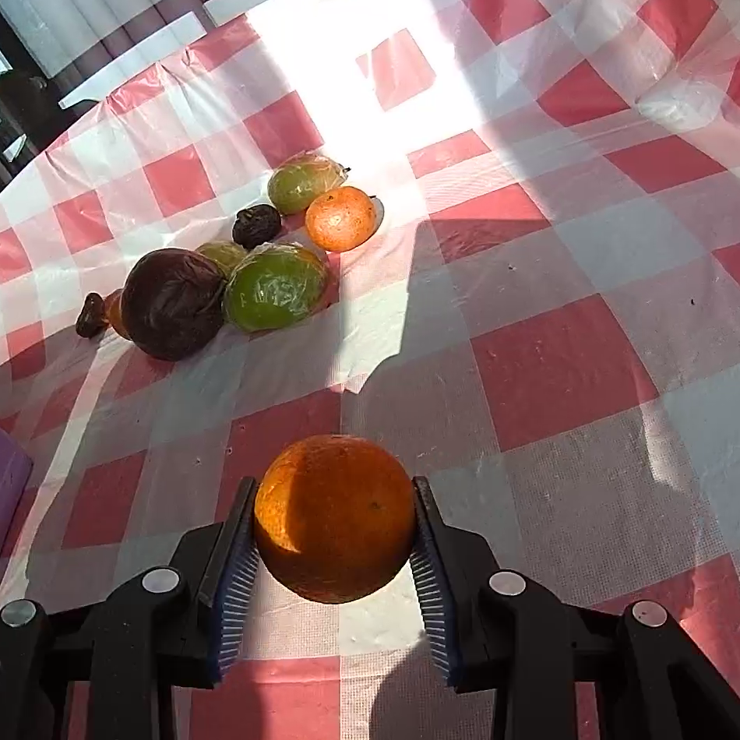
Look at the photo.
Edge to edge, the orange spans 3.5 cm.
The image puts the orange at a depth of 9.4 cm.
